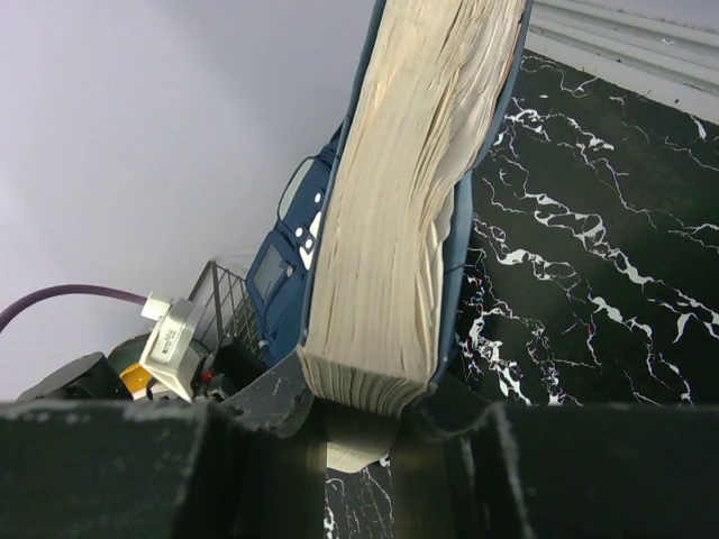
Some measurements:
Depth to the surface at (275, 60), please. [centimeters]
68.5 cm
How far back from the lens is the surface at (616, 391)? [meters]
0.328 m
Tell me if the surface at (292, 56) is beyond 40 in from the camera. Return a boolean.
false
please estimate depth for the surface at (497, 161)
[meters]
0.494 m
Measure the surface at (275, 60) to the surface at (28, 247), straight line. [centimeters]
51.6 cm
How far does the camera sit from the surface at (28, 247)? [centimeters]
72.9 cm
